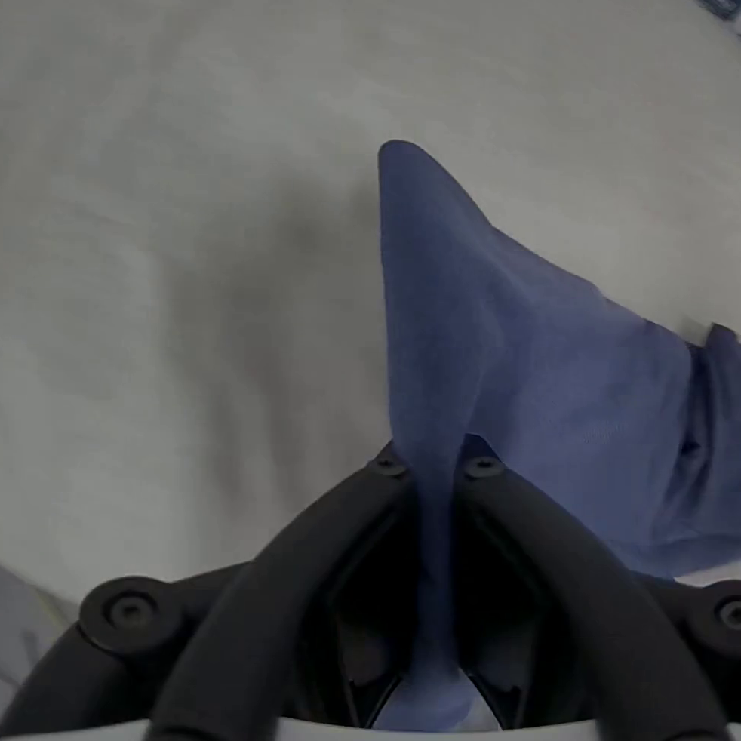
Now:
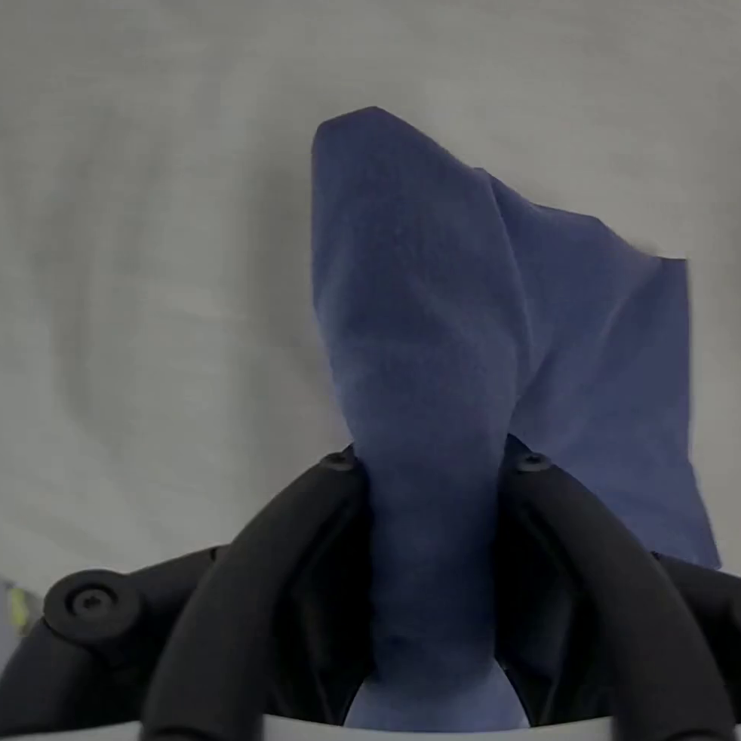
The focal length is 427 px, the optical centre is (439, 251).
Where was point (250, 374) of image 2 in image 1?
[124, 272]
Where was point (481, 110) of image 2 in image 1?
[404, 108]
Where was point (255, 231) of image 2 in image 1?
[172, 153]
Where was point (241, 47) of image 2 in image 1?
[214, 12]
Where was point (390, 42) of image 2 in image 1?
[341, 38]
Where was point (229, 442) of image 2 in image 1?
[85, 331]
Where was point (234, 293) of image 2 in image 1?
[136, 199]
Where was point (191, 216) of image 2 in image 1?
[124, 129]
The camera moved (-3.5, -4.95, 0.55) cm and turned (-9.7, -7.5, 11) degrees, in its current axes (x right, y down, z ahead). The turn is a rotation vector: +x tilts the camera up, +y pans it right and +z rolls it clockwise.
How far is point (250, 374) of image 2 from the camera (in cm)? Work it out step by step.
Match in image 1: (124, 272)
Lens distortion: too large to triangulate
Estimated depth ≈ 17.6 cm
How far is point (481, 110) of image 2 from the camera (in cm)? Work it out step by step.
Match in image 1: (404, 108)
Lens distortion: small
Corrected for the turn = (404, 108) rotated by (9.7, 7.5, -11) degrees = (424, 28)
Disparity in y = 28 - 110 = -82 px
Pixels from centre = 28 - 251 = -223 px
Depth = (focal length * move down - pixels from centre * move ahead) / disparity = (427 * (-4.95) - (-223) * 0.55) / (-82) = (-2113.65 - (-122.65)) / (-82) = -1991 / (-82) = 24.3 cm
